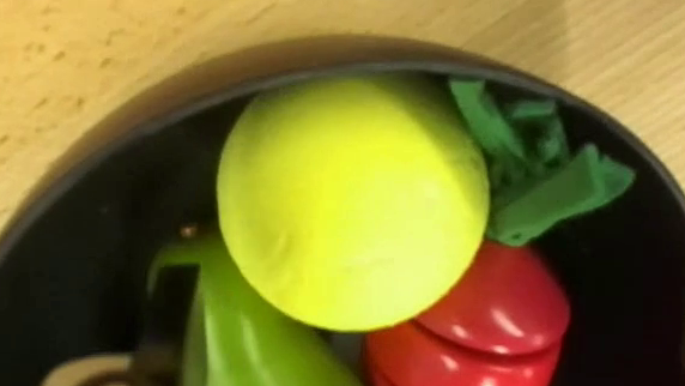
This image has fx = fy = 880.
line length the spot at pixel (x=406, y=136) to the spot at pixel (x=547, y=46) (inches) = 3.0
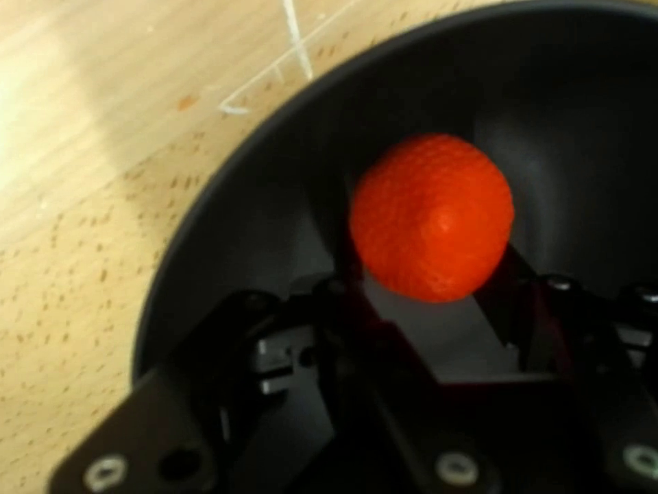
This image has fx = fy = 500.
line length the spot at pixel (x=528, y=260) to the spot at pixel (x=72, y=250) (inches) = 6.1
